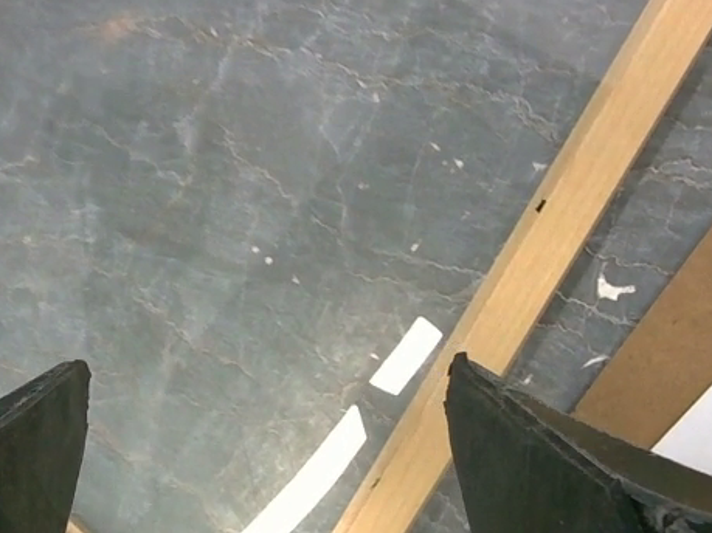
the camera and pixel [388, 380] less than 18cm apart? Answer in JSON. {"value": false}
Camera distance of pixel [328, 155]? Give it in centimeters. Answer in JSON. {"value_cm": 25.5}
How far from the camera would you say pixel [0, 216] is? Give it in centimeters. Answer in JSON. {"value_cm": 29.7}
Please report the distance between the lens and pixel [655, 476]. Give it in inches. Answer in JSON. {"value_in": 3.4}
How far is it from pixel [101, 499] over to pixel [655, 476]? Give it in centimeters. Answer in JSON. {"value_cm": 23.1}
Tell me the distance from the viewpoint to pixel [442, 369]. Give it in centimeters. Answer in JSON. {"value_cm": 22.7}
